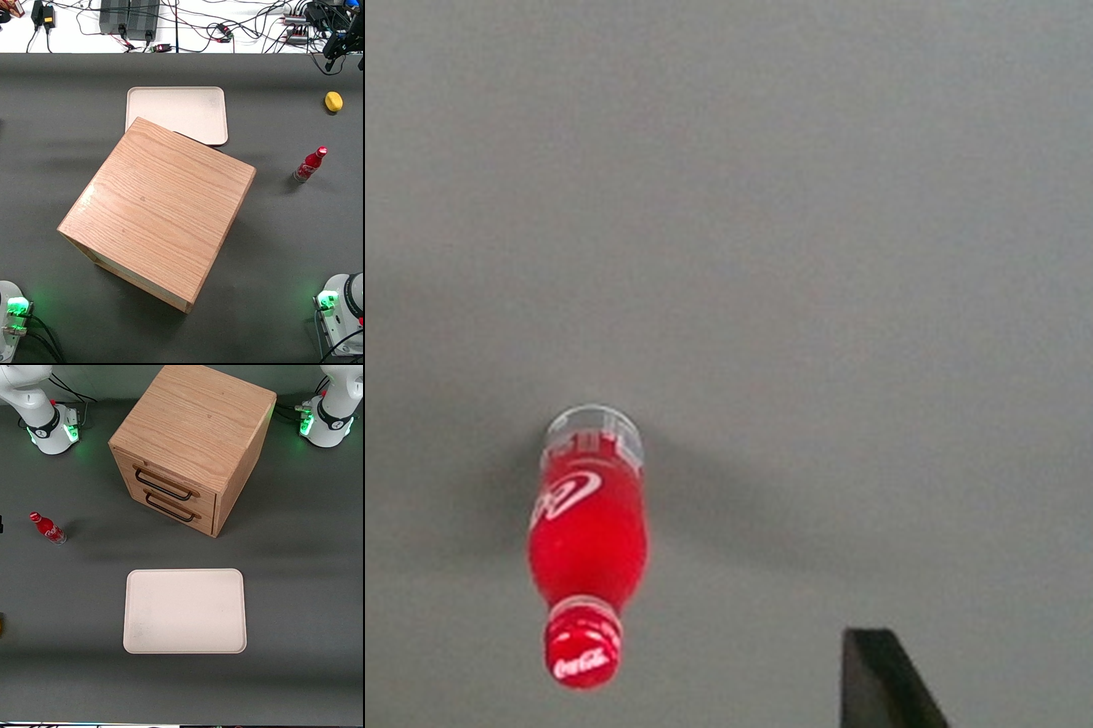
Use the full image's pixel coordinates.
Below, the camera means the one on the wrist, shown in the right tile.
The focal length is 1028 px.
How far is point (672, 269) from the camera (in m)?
0.52
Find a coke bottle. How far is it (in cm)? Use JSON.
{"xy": [587, 578], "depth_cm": 40.4}
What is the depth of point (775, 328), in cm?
52.8
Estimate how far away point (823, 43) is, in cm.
48.9
